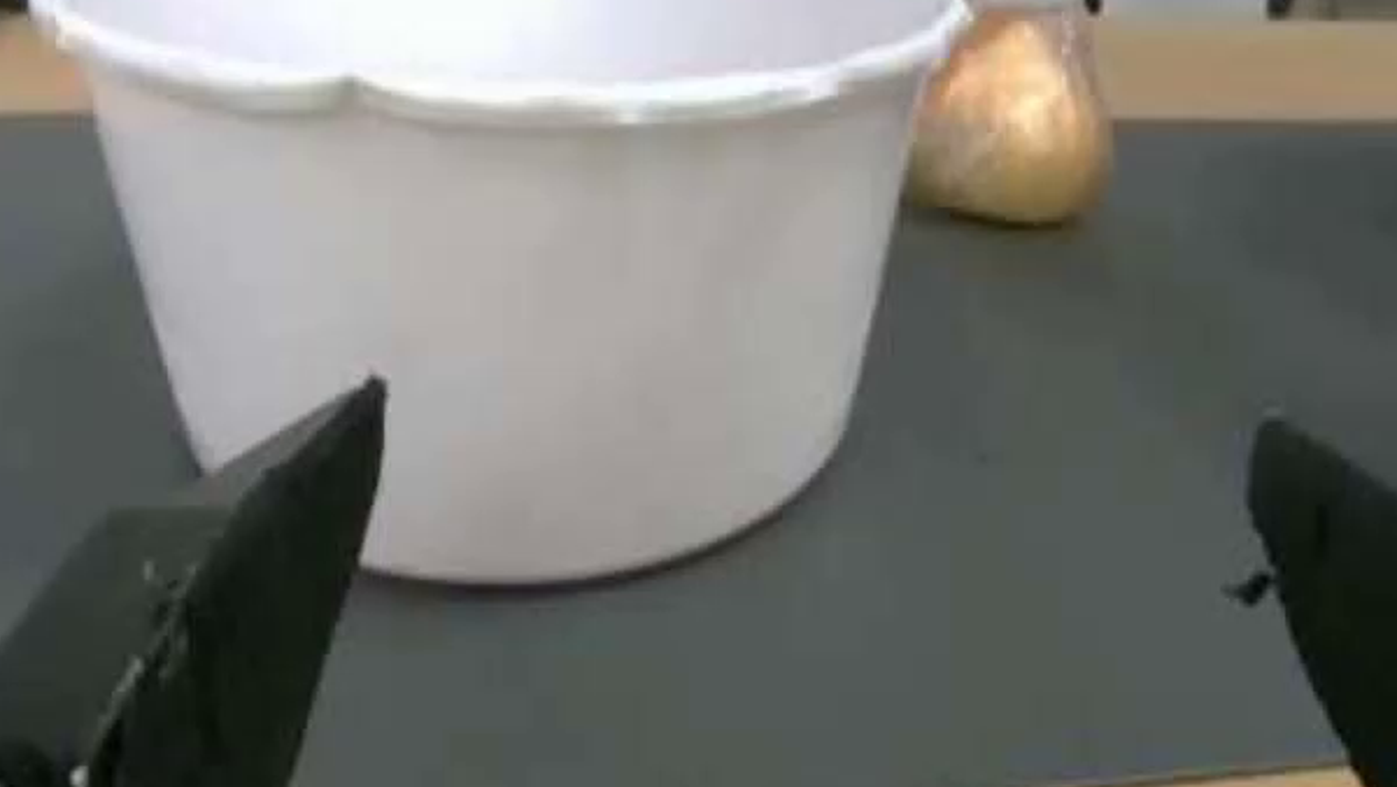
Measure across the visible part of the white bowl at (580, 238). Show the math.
Actual size ≈ 17.5 cm
Edge pixels: (129, 238), (890, 238)
Apparent size = 890 - 129 = 761 px
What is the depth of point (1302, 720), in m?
0.247
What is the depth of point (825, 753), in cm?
23.3
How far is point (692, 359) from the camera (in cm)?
24.5
